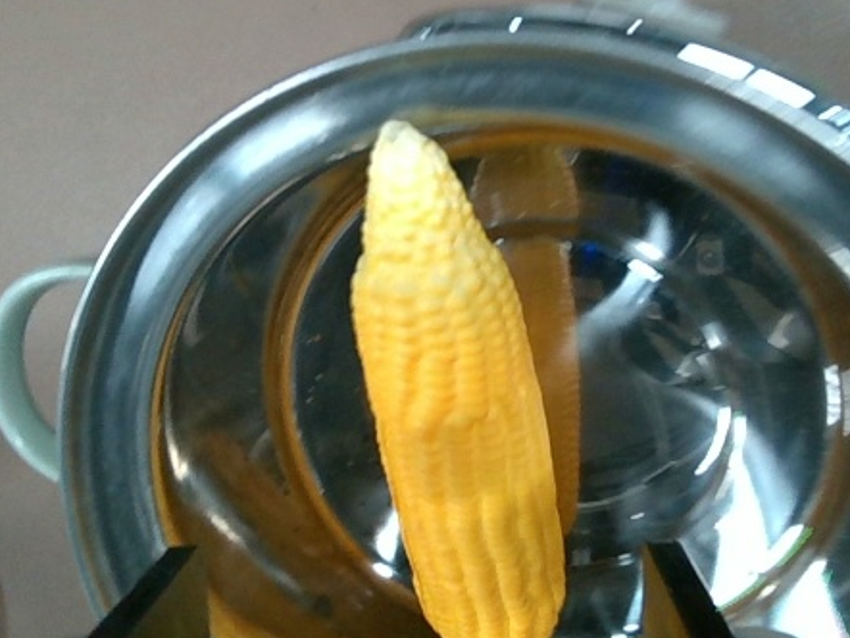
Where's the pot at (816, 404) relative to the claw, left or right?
Right
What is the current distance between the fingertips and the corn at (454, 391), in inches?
1.4 inches
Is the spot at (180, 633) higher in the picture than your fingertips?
No
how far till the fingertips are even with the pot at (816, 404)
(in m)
0.049 metres
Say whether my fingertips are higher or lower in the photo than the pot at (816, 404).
Lower
